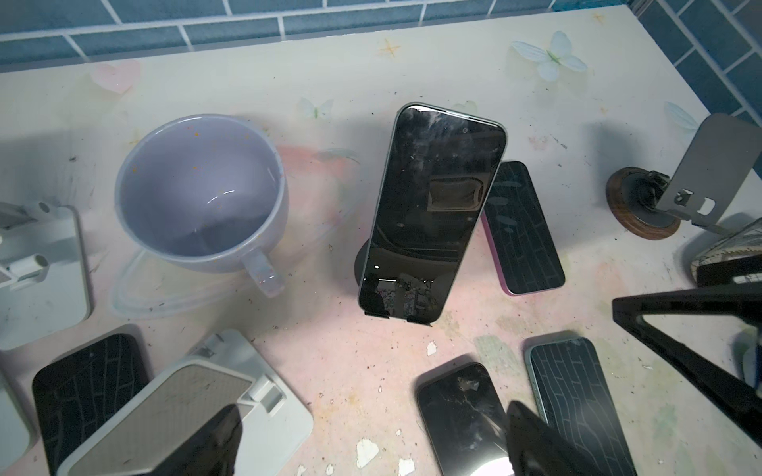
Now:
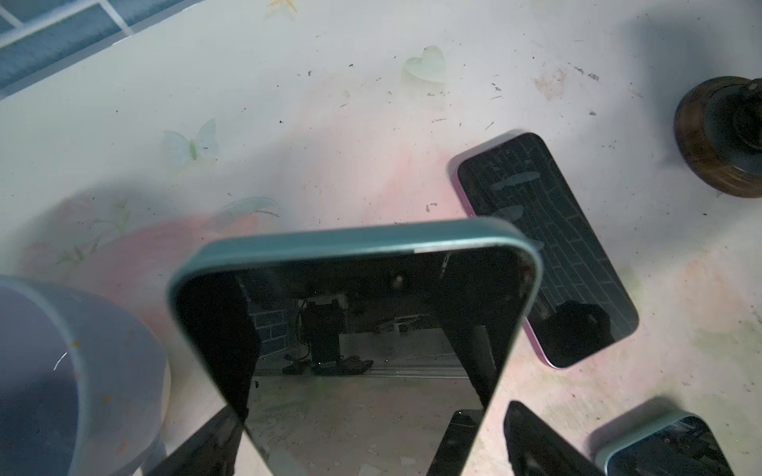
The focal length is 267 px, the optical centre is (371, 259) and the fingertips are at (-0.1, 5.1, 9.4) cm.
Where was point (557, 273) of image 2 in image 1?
[522, 242]
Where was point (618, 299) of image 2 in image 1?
[556, 268]
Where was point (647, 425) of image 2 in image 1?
[559, 341]
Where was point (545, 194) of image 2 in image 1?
[523, 197]
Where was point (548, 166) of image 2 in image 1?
[527, 183]
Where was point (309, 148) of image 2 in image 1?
[386, 132]
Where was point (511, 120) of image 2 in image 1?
[510, 154]
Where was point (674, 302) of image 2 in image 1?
[589, 281]
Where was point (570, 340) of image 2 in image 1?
[523, 281]
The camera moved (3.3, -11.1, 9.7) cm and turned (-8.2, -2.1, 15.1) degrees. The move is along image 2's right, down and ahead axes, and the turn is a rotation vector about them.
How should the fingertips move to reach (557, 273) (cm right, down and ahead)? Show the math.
In image 1: (522, 242)
Lens distortion: small
Corrected for the turn = (522, 242) rotated by (8.2, 2.1, -15.1) degrees = (525, 160)
Disparity in y = 160 - 273 = -113 px
Pixels from centre = 160 - 259 = -99 px
Depth = (focal length * move down - pixels from centre * move ahead) / disparity = (267 * (-11.1) - (-99) * 9.7) / (-113) = (-2963.7 - (-960.3)) / (-113) = -2003.4 / (-113) = 17.7 cm
Right of the camera = (x - centre x) * depth / focal length = (557 - 371) * 17.7 / 267 = 12.3 cm
Down from the camera = (y - centre y) * depth / focal length = (273 - 259) * 17.7 / 267 = 0.9 cm
Offset = (right, down, depth) - fingertips = (12.3, 0.9, 17.7) - (-0.1, 5.1, 9.4) = (12.4, -4.2, 8.3) cm
Would the fingertips close on that exact spot? no
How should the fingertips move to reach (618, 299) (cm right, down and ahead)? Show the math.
In image 1: (556, 268)
Lens distortion: small
Corrected for the turn = (556, 268) rotated by (8.2, 2.1, -15.1) degrees = (565, 178)
Disparity in y = 178 - 299 = -121 px
Pixels from centre = 178 - 259 = -81 px
Depth = (focal length * move down - pixels from centre * move ahead) / disparity = (267 * (-11.1) - (-81) * 9.7) / (-121) = (-2963.7 - (-785.7)) / (-121) = -2178 / (-121) = 18.0 cm
Right of the camera ≈ 16.7 cm
Down from the camera ≈ 2.4 cm
Offset = (right, down, depth) - fingertips = (16.7, 2.4, 18.0) - (-0.1, 5.1, 9.4) = (16.8, -2.7, 8.6) cm
Would the fingertips close on that exact spot? no
